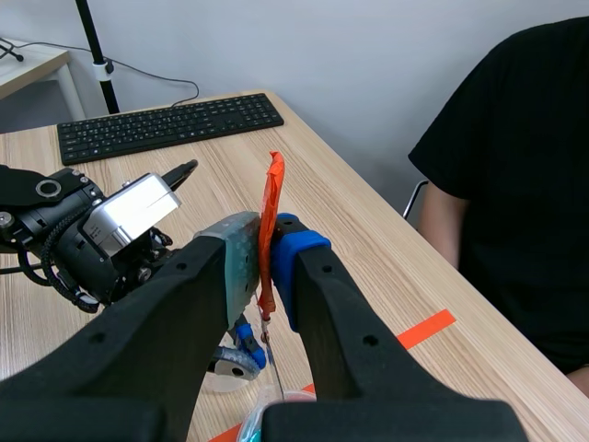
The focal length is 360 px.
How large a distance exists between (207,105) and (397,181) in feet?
1.758

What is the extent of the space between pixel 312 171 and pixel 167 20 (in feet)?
1.625

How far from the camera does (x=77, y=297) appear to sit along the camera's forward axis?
251 millimetres

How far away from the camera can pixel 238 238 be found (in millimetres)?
108

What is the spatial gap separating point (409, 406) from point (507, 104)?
0.627m

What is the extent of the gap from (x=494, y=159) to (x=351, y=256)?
11.54 inches

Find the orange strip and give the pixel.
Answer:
(274, 184)

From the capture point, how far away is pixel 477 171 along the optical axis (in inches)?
24.65

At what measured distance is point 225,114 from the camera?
0.745m

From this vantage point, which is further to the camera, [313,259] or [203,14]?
[203,14]

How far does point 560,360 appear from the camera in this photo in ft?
1.892

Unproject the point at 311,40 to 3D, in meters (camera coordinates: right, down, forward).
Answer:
(0.024, -0.385, 0.770)

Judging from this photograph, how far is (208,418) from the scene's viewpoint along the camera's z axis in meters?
0.364

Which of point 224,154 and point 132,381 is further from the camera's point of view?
point 224,154

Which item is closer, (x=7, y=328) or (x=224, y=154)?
(x=7, y=328)

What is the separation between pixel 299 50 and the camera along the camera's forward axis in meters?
0.788

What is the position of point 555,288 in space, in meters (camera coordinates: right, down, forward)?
(0.404, 0.110, 0.562)

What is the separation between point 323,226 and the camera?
56.8 cm
